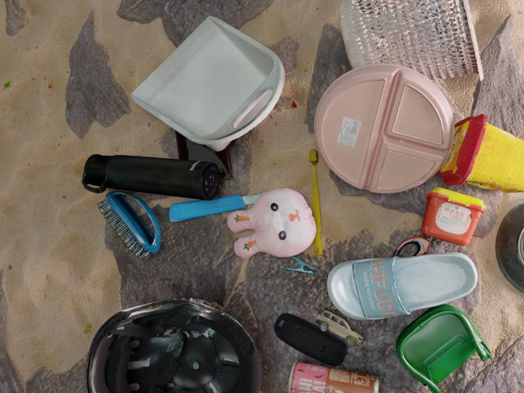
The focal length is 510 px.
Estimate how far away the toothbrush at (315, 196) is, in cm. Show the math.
Edge pixels: (313, 149), (318, 255)
True size across the view: about 18.9 cm
Apparent size = sqrt((318 - 313)^2 + (255 - 149)^2) = 106 px
Distance from the camera = focal length * true size / apparent size = 510 * 18.9 / 106 = 90.9 cm
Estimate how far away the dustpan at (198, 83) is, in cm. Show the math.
Edge pixels: (176, 131), (262, 44)
True size across the view: about 21.1 cm
Apparent size = sqrt((262 - 176)^2 + (131 - 44)^2) = 122 px
Distance from the camera = focal length * true size / apparent size = 510 * 21.1 / 122 = 88.2 cm
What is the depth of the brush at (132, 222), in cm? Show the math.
Edge pixels: (109, 191), (156, 252)
True size across the view: about 14.0 cm
Apparent size = sqrt((156 - 109)^2 + (252 - 191)^2) = 77 px
Distance from the camera = focal length * true size / apparent size = 510 * 14.0 / 77 = 92.7 cm
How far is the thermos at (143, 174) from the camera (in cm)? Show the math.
Edge pixels: (83, 171), (220, 180)
True size across the view: about 24.5 cm
Apparent size = sqrt((220 - 83)^2 + (180 - 171)^2) = 137 px
Distance from the camera = focal length * true size / apparent size = 510 * 24.5 / 137 = 91.2 cm
